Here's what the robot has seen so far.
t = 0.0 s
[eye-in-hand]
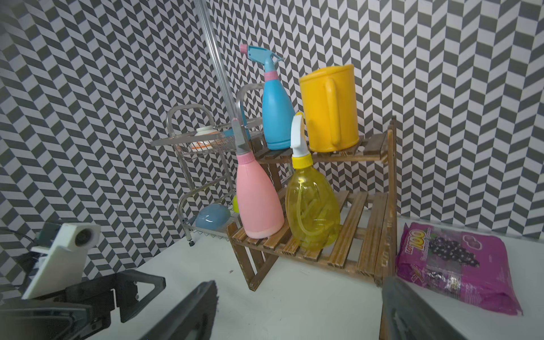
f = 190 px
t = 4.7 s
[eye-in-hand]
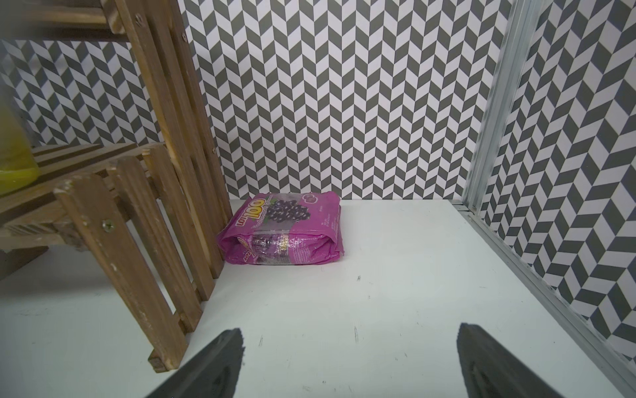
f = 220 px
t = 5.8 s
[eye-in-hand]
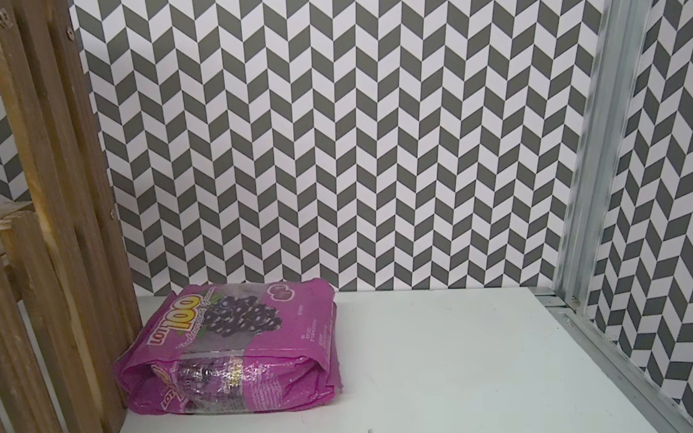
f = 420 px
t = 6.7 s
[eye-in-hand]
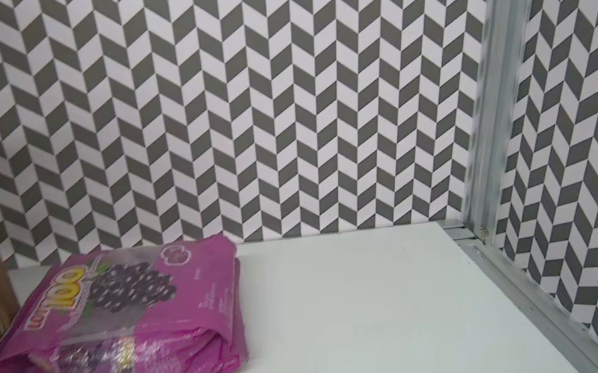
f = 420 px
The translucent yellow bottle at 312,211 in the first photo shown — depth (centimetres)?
29.3
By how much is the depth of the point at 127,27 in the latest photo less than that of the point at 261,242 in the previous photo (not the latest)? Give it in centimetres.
10.3
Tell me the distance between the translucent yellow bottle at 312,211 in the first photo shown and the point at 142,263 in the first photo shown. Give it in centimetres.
68.1
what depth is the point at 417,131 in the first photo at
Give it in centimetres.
46.6
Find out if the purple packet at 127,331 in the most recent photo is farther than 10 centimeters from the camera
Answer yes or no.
Yes.
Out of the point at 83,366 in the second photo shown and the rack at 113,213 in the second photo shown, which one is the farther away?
point at 83,366 in the second photo shown
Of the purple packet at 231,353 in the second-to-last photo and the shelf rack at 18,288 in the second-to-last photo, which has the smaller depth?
shelf rack
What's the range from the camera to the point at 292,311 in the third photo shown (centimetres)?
36.1
